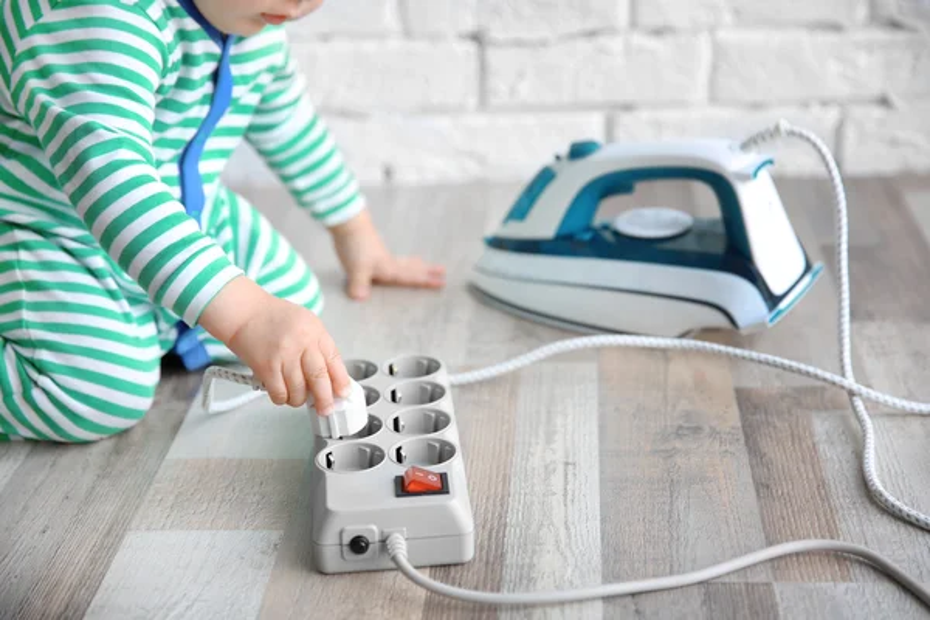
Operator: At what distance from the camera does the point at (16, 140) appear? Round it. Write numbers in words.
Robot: One hundred thirty-two centimetres
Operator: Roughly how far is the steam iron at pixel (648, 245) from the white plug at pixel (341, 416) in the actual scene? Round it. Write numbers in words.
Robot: Thirty-six centimetres
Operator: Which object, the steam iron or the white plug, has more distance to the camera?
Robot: The steam iron
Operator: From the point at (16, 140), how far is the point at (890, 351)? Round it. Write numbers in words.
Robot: Sixty-nine centimetres
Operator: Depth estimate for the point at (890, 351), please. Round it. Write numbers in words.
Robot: One hundred forty-two centimetres
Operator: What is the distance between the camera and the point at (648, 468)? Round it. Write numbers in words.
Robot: One hundred twenty-seven centimetres
